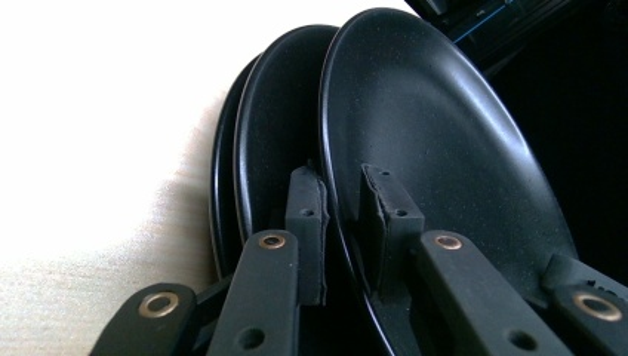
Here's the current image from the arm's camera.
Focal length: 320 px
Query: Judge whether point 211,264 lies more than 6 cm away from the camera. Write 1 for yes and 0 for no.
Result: 1
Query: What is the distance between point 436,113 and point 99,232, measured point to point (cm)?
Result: 19.7 cm
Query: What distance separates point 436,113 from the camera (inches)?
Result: 8.4 in
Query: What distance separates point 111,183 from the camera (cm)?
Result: 10.0 cm
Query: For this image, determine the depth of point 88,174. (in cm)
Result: 9.7 cm
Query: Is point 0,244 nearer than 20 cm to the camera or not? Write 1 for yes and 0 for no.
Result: 1
